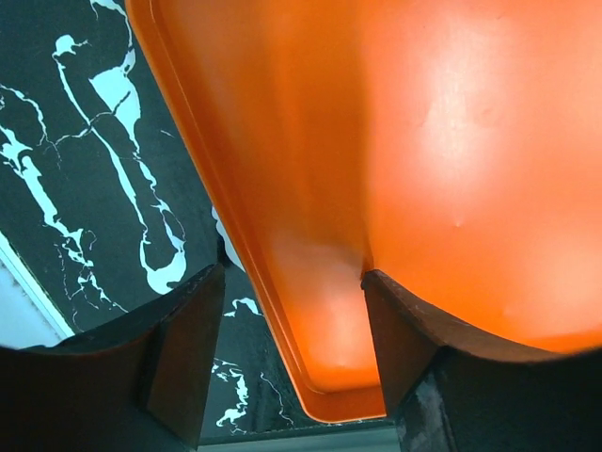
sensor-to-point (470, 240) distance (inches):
5.7
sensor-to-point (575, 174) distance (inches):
5.1
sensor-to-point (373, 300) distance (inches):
5.1
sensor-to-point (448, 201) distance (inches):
5.3
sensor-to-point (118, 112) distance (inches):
4.8
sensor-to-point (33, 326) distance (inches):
9.4
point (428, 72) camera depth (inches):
4.5
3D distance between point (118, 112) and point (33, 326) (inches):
7.6
